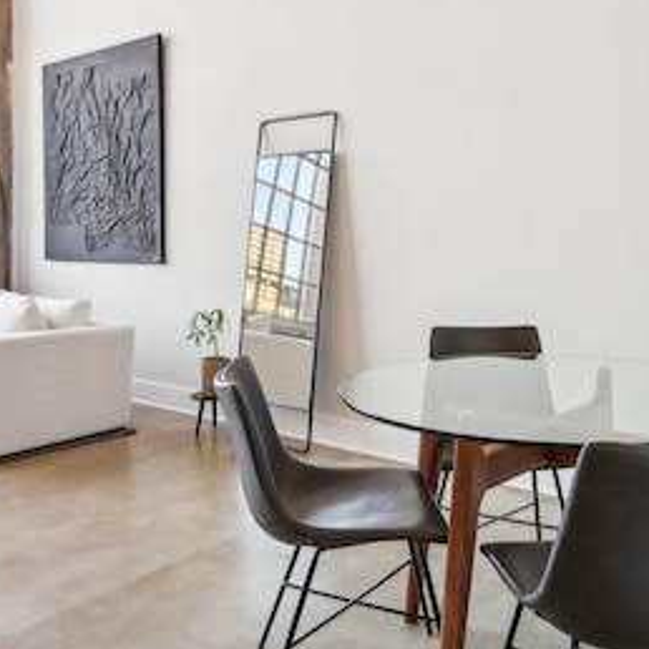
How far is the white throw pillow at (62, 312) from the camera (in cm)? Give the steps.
Edges: (37, 309), (92, 309)
Real size ~ 32.1 cm
Size in the image = 92 - 37 = 55 px
Focal length ~ 770 px
Distance = focal length * real size / size in the image = 770 * 32.1 / 55 = 449.4 cm
